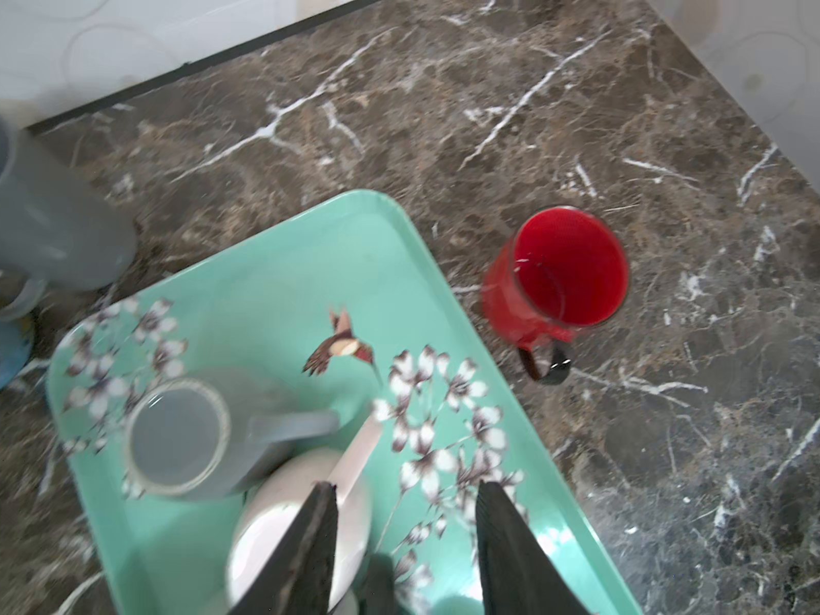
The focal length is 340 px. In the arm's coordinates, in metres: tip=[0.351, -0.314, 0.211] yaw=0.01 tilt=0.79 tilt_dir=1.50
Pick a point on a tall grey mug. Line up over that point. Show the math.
Tall grey mug: pixel (6, 206)
Where the gripper would land: (387, 452)
Error right in the image ≈ -0.230 m
Error up in the image ≈ 0.133 m
Image right, in the arm's axes = (cos(yaw), sin(yaw)) = (cos(0.01), sin(0.01)) = (1.000, 0.010)
Image up, in the arm's axes = (-sin(yaw), cos(yaw)) = (-0.010, 1.000)
Move = error right × image right + error up × image up = -0.230 × (1.000, 0.010) + 0.133 × (-0.010, 1.000) = (-0.231, 0.131) m
Goal = tip + move = (0.351, -0.314) + (-0.231, 0.131) = (0.120, -0.183) m
Distance to move = √((-0.231)² + 0.131²) = 0.266 m
Already lined up (within 0.02 m)? 0.266 ≥ 0.02, so no
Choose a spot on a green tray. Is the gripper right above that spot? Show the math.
Green tray: pixel (242, 310)
Where the gripper would land: (387, 452)
Error right in the image ≈ -0.127 m
Error up in the image ≈ 0.107 m
Image right, in the arm's axes = (cos(yaw), sin(yaw)) = (cos(0.01), sin(0.01)) = (1.000, 0.010)
Image up, in the arm's axes = (-sin(yaw), cos(yaw)) = (-0.010, 1.000)
Move = error right × image right + error up × image up = -0.127 × (1.000, 0.010) + 0.107 × (-0.010, 1.000) = (-0.128, 0.106) m
Goal = tip + move = (0.351, -0.314) + (-0.128, 0.106) = (0.223, -0.208) m
Distance to move = √((-0.128)² + 0.106²) = 0.166 m
Lined up (within 0.02 m)? 0.166 ≥ 0.02, so no
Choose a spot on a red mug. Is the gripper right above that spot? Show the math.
Red mug: pixel (556, 283)
Where the gripper would land: (387, 452)
Error right in the image ≈ 0.154 m
Error up in the image ≈ 0.136 m
Image right, in the arm's axes = (cos(yaw), sin(yaw)) = (cos(0.01), sin(0.01)) = (1.000, 0.010)
Image up, in the arm's axes = (-sin(yaw), cos(yaw)) = (-0.010, 1.000)
Move = error right × image right + error up × image up = 0.154 × (1.000, 0.010) + 0.136 × (-0.010, 1.000) = (0.153, 0.138) m
Goal = tip + move = (0.351, -0.314) + (0.153, 0.138) = (0.504, -0.176) m
Distance to move = √(0.153² + 0.138²) = 0.206 m
Lined up (within 0.02 m)? 0.206 ≥ 0.02, so no
